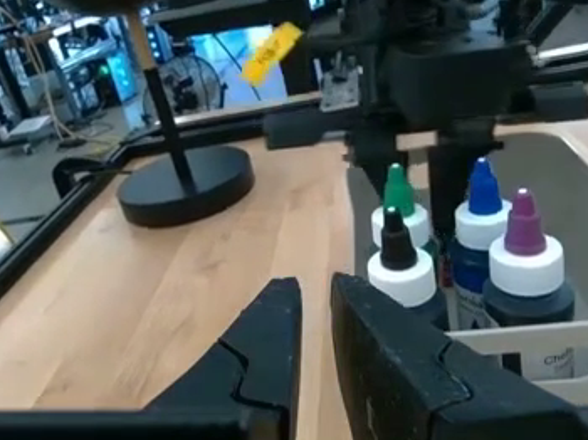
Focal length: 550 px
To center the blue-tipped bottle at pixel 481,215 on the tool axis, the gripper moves 9 centimetres right and 4 centimetres down.
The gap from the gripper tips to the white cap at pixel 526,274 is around 15 centimetres.
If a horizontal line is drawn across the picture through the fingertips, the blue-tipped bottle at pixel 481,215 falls above it.
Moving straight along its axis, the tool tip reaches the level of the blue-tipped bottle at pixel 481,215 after 14 centimetres.
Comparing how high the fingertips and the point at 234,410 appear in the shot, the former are higher.
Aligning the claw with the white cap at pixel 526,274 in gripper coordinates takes 10 centimetres right and 5 centimetres down.
